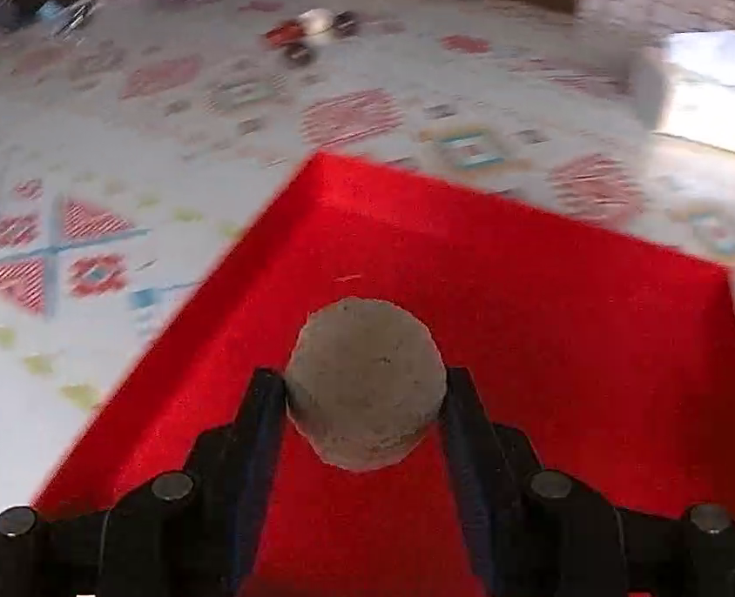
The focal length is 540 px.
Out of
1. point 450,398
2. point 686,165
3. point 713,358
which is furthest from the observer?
point 686,165

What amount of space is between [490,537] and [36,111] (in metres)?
0.47

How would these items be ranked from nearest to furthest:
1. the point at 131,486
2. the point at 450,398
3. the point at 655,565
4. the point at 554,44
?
the point at 655,565, the point at 450,398, the point at 131,486, the point at 554,44

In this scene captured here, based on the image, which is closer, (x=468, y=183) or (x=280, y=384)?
(x=280, y=384)

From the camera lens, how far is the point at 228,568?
7.0 cm

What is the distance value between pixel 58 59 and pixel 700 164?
24.49 inches

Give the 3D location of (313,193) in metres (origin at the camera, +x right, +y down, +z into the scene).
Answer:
(-0.030, -0.057, 0.287)

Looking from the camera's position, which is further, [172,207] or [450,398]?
[172,207]

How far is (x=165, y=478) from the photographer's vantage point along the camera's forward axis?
0.08m

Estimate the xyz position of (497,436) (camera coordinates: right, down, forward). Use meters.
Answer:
(0.024, 0.026, 0.097)

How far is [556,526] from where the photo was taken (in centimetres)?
7.3

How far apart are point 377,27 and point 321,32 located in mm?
68

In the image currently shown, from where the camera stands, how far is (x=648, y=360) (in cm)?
23.3

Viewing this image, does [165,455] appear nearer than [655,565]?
No

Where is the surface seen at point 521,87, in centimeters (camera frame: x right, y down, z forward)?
(13.7, -18.4, 43.4)

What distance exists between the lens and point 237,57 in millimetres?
446

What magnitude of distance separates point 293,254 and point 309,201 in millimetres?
34

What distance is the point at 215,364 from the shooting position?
221mm

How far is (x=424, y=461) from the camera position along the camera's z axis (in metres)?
0.20

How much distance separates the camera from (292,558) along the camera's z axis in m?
0.17

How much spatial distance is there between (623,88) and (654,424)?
0.38 metres

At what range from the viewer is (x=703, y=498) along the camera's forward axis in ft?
0.60

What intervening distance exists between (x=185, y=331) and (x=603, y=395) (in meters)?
0.18
